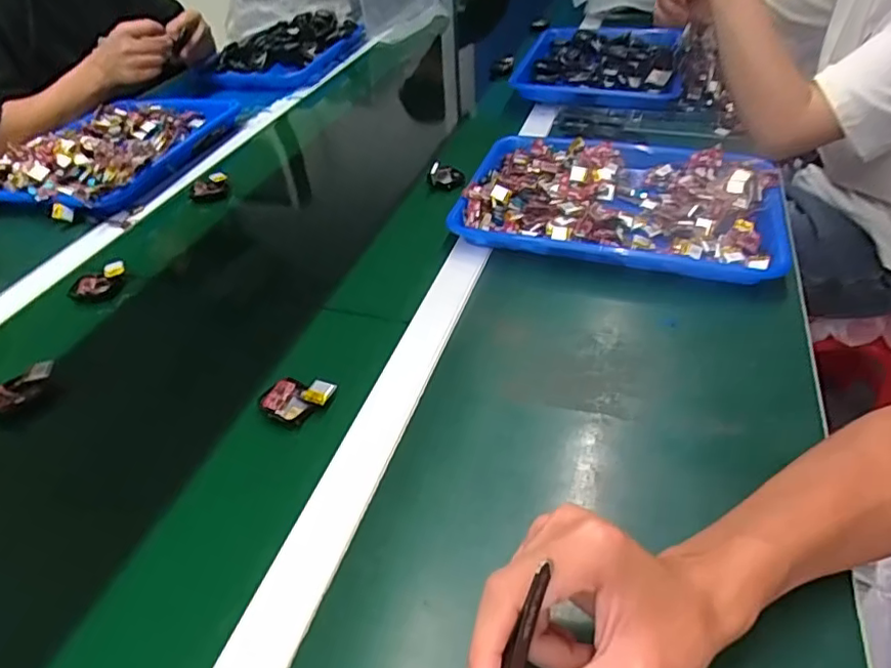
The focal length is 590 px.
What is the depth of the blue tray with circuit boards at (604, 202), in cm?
66.6
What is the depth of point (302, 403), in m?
0.473
